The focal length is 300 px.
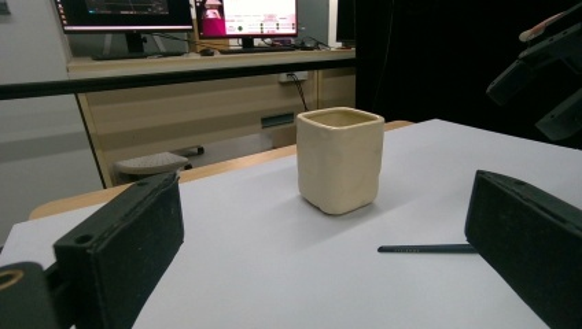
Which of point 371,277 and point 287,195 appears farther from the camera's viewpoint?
point 287,195

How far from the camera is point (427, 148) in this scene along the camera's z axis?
54.3cm

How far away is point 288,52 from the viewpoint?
1615mm

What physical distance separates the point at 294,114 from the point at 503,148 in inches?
50.62

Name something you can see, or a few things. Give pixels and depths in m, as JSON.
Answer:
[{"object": "desk", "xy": [207, 106], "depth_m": 1.459}, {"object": "cup", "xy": [339, 161], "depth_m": 0.312}]

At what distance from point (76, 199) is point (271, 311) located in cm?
37.4

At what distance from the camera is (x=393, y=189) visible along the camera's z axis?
15.79 inches

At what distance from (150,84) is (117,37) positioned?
100.6 centimetres

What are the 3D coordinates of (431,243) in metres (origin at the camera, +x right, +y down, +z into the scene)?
(0.140, 0.080, 0.297)

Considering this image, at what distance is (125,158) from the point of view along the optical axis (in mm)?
1353

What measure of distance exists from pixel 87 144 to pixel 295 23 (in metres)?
1.33

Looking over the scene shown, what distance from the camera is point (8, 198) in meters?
1.14

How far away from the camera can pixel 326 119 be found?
0.37 meters

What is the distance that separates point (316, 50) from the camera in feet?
5.74

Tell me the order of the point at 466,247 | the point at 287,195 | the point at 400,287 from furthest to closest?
the point at 287,195 → the point at 466,247 → the point at 400,287

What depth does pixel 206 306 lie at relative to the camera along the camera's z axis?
23.4 cm

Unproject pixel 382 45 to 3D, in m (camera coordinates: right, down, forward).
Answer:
(0.442, -0.575, 1.447)

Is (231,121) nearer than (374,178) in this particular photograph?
No
